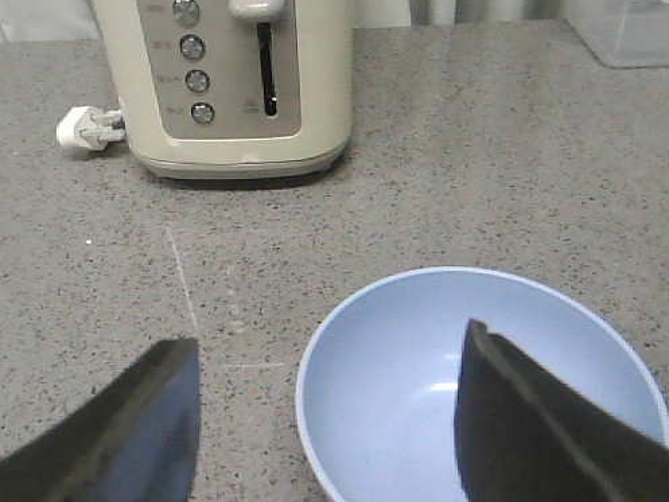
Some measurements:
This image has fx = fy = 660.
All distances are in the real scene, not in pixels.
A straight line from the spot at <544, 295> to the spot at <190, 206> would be 233 mm long.
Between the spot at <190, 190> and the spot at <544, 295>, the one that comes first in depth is the spot at <544, 295>.
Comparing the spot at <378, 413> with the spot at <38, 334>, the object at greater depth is the spot at <38, 334>.
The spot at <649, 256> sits 382 mm from the camera.
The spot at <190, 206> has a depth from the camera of 423 mm.
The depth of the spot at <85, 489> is 72 mm.
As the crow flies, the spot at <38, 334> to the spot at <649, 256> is 338 mm.
